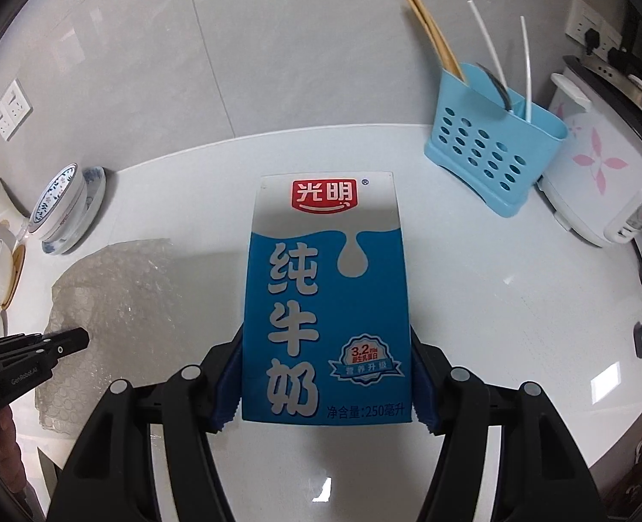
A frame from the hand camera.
Of point 412,226 and point 354,154, which has the smaller depth?
A: point 354,154 B: point 412,226
Answer: B
Of point 291,131 and point 267,318, which has the smaller depth?
A: point 291,131 B: point 267,318
Answer: B
Of point 217,220 and point 236,355, which has the smaller depth?
A: point 217,220 B: point 236,355
Answer: B
Need depth of point 129,362 from the camera.
A: 11 centimetres B: 22 centimetres
Answer: B
